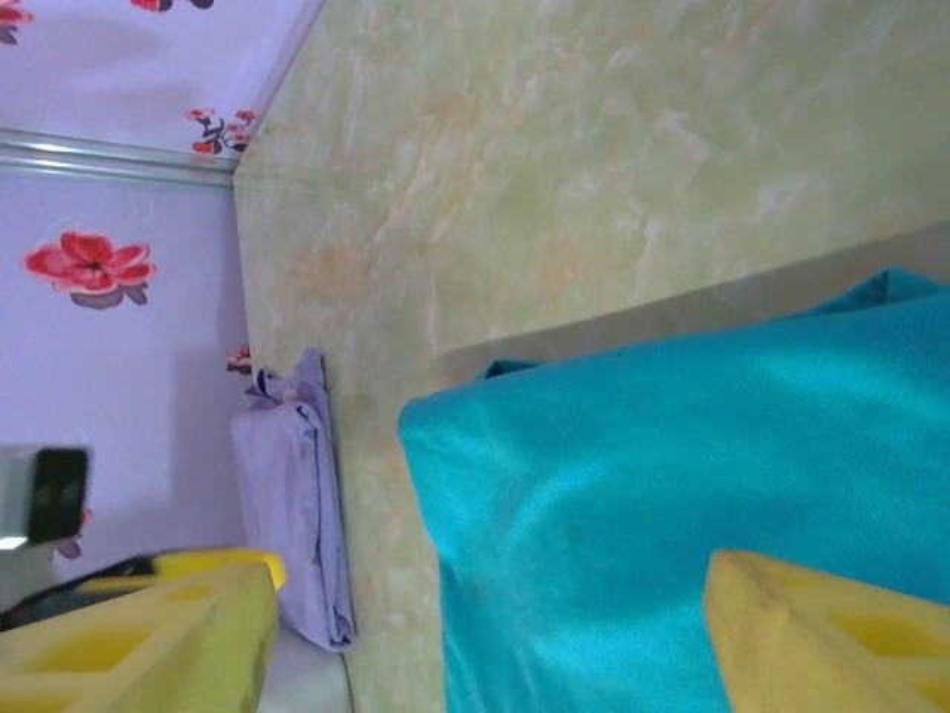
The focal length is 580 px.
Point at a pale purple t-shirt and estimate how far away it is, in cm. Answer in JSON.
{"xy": [290, 505], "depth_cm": 45.7}
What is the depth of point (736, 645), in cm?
8.4
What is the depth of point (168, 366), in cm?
65.9
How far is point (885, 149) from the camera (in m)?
0.139
